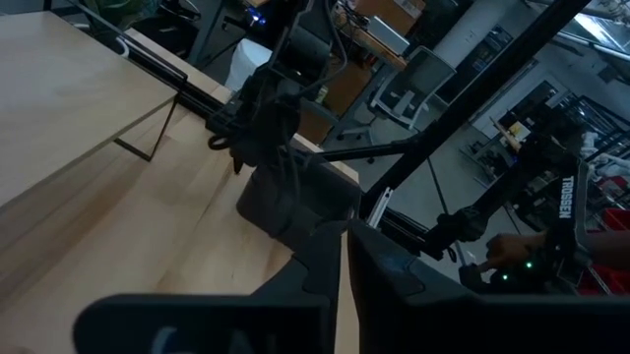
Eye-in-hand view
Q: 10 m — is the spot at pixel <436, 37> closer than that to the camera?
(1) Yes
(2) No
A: (1) Yes
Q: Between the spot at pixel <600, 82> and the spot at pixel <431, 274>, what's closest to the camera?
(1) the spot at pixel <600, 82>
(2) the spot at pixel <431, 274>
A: (2) the spot at pixel <431, 274>
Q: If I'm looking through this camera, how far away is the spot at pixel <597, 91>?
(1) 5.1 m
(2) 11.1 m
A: (1) 5.1 m
